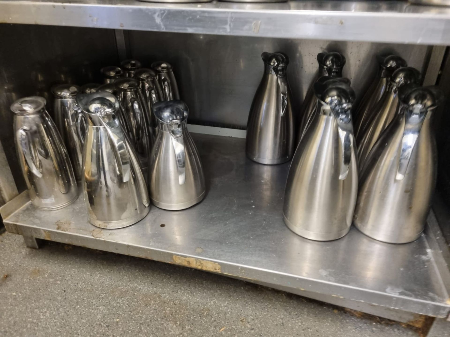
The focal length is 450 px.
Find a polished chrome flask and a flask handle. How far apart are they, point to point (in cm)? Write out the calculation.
Polished chrome flask: pixel (325, 169), depth ~ 79.1 cm
Flask handle: pixel (344, 135), depth ~ 76.7 cm
Difference in the image plane ~ 6.4 cm
Depth difference = 79.1 - 76.7 = 2.4 cm
Total distance = sqrt(difference in the image plane**2 + depth difference**2) = sqrt(6.4**2 + 2.4**2) = 6.8 cm
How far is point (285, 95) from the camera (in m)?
1.027
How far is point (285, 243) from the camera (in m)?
0.870
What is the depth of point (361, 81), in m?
1.120
